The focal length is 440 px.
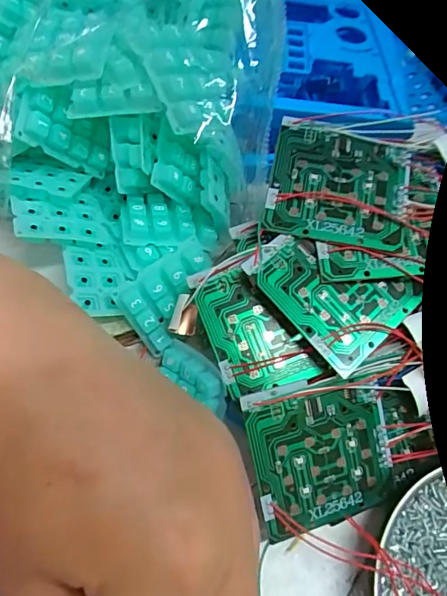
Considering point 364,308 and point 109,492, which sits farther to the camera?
point 364,308

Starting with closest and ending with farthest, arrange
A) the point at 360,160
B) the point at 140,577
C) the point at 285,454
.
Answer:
the point at 140,577, the point at 285,454, the point at 360,160

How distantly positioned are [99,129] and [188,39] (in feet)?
0.24

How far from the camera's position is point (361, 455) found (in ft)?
0.74

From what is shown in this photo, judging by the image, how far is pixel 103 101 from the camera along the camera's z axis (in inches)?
9.30

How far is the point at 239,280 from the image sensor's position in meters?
0.24

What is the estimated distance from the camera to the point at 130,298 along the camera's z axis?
9.61 inches

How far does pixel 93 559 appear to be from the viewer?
0.354 ft

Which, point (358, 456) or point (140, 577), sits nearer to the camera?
point (140, 577)

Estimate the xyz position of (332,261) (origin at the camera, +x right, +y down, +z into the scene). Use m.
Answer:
(0.056, -0.019, 0.229)

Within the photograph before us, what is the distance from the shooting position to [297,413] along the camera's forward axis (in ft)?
0.71

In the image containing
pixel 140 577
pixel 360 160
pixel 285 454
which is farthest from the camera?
pixel 360 160

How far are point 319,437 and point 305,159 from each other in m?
0.15

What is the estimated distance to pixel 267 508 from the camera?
0.21 m

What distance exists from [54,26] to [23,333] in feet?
0.67

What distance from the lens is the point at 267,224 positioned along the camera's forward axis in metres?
0.23

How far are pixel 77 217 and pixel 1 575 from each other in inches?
7.56

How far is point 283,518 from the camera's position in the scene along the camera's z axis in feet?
0.70

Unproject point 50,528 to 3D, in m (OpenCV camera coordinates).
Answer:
(-0.042, 0.056, 0.108)

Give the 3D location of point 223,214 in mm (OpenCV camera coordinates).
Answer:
(0, -51, 270)

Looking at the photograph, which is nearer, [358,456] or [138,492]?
[138,492]

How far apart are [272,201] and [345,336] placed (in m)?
0.08

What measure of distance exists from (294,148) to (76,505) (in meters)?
0.21
